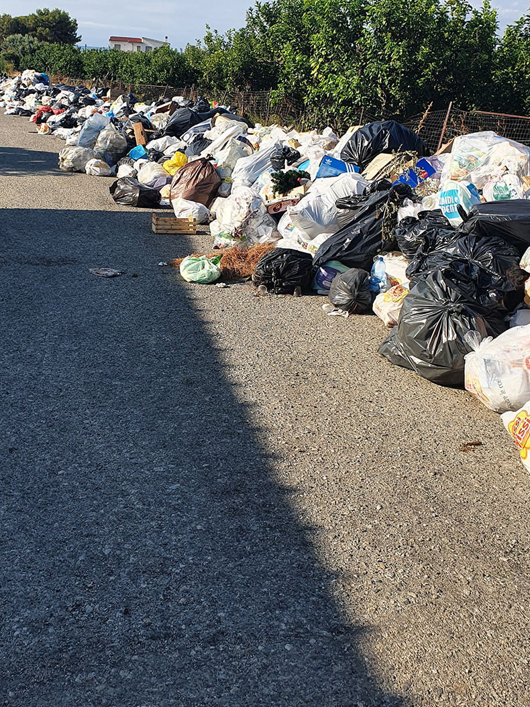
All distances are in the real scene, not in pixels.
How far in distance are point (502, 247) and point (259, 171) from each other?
4.79 metres

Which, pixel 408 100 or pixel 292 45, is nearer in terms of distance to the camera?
pixel 408 100

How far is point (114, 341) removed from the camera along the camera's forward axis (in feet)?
16.3

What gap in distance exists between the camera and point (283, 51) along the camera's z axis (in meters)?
14.5

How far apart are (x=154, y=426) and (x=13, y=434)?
30.2 inches

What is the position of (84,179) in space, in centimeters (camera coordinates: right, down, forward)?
(-324, -313, 1166)

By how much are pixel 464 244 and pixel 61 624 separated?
152 inches

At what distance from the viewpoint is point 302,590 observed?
2.78 meters

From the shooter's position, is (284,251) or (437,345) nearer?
(437,345)

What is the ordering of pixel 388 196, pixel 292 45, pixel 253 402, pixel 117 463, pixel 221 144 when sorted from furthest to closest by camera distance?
pixel 292 45 > pixel 221 144 > pixel 388 196 > pixel 253 402 > pixel 117 463

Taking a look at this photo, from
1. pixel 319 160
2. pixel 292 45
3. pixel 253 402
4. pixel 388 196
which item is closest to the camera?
pixel 253 402

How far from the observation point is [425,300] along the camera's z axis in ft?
15.2

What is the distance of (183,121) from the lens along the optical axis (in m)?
12.8

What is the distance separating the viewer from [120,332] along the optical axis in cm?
513

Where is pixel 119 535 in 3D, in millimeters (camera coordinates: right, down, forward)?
(-634, 789, 2960)

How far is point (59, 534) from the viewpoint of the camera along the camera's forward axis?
9.60 feet

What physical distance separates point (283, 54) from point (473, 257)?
11.8 m

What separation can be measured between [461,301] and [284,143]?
5.85m

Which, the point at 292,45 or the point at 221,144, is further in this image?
the point at 292,45

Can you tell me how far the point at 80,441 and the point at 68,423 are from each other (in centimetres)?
21

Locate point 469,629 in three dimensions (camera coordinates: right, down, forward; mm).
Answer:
(789, 1060, 2669)

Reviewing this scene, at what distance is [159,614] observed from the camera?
8.46 feet

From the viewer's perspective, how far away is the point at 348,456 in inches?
148
